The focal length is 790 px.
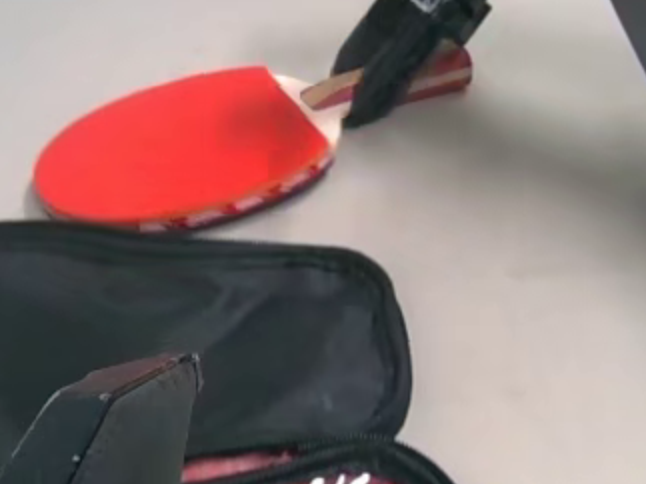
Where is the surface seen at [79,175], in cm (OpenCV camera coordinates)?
(-12.7, -3.4, 43.1)

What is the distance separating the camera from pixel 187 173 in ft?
1.370

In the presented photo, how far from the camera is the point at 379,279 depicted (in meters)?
0.322

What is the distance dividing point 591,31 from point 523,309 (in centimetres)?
26.1

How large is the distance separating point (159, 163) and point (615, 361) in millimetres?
258

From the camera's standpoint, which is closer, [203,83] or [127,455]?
[127,455]

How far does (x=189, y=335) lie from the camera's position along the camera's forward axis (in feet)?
1.040

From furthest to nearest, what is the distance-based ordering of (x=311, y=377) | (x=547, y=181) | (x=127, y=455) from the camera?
(x=547, y=181), (x=311, y=377), (x=127, y=455)

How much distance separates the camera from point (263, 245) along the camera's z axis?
0.353 m

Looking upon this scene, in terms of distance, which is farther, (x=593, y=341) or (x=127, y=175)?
(x=127, y=175)

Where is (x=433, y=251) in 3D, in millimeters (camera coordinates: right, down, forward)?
(49, 4, 349)

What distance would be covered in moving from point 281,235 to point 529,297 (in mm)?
121

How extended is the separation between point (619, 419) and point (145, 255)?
0.215 meters

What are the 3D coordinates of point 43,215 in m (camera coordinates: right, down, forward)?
(-0.141, -0.013, 0.417)

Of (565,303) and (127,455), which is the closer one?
(127,455)

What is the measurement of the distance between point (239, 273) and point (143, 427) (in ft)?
0.862

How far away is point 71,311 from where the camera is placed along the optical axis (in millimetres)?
339

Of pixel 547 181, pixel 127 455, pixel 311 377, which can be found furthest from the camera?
pixel 547 181

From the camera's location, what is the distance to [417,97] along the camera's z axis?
0.454m

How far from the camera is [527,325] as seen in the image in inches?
12.01

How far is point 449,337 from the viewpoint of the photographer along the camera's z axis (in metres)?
0.306

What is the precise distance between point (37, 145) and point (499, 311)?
0.296 m

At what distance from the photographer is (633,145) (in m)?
0.396
